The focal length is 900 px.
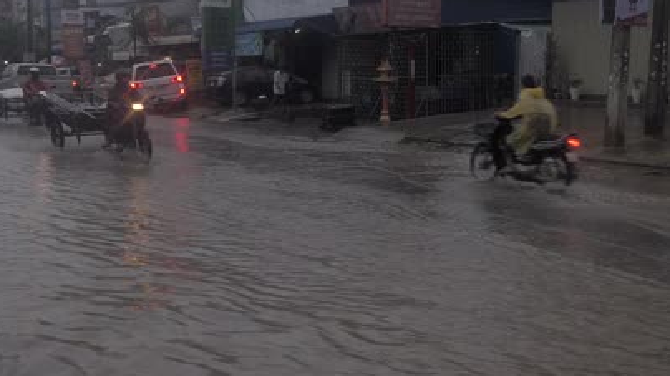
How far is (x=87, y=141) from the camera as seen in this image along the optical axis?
20417mm

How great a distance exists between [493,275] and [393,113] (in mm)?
18455

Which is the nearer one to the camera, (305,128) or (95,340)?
(95,340)

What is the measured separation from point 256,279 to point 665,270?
343cm

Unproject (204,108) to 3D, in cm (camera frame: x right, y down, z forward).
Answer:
(-491, -302, 3430)

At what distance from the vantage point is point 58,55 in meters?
65.6

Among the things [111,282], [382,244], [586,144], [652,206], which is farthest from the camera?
[586,144]

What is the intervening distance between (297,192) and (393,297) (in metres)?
5.82

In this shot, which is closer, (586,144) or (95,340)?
(95,340)

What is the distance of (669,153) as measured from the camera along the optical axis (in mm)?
15481

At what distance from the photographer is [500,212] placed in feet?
34.4

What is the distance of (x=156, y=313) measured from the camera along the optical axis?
6.10 meters

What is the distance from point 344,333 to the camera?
568cm

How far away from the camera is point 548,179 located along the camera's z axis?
13.1m

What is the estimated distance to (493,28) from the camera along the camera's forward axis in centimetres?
2627

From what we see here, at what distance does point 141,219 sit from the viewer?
995 centimetres

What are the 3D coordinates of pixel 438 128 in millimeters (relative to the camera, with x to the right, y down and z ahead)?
(2610, -1502, 22505)

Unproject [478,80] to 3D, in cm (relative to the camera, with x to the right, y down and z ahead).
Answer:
(417, -314, 2591)

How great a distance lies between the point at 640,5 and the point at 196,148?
9.45 metres

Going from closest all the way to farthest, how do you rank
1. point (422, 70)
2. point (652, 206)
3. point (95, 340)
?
1. point (95, 340)
2. point (652, 206)
3. point (422, 70)

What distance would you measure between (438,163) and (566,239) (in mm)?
7797

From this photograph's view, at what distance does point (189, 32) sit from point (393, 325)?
37.7 meters

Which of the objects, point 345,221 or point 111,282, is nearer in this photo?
point 111,282
